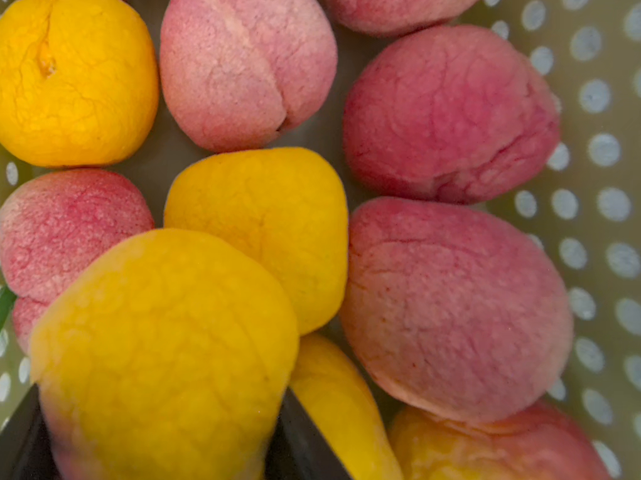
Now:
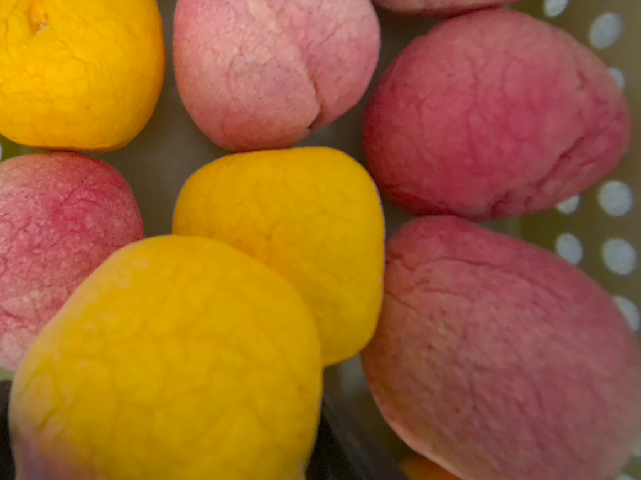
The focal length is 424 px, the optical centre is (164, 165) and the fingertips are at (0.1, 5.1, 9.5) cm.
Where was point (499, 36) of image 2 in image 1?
[452, 45]
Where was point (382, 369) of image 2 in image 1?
[356, 341]
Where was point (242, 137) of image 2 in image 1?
[219, 137]
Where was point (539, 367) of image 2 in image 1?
[467, 318]
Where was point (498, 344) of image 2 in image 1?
[432, 306]
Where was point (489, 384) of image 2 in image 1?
[432, 340]
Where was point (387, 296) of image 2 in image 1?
[349, 276]
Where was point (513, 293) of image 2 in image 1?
[437, 262]
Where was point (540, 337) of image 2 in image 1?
[464, 293]
